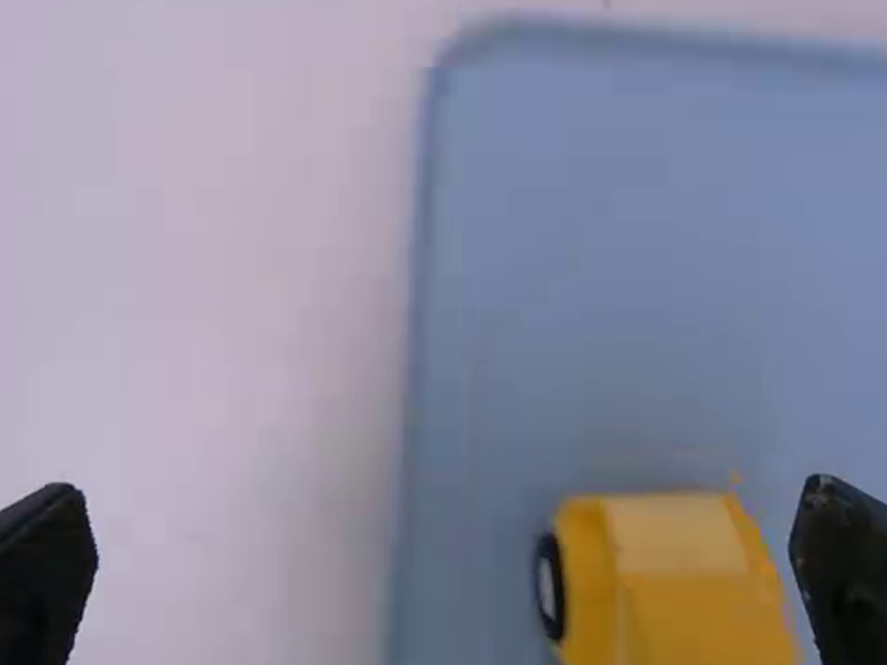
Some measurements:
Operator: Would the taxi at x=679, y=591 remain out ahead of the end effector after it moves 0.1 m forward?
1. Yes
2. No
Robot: 2
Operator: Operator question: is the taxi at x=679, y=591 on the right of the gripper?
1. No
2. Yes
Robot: 2
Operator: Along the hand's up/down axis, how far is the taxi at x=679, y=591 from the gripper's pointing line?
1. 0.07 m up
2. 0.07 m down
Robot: 2
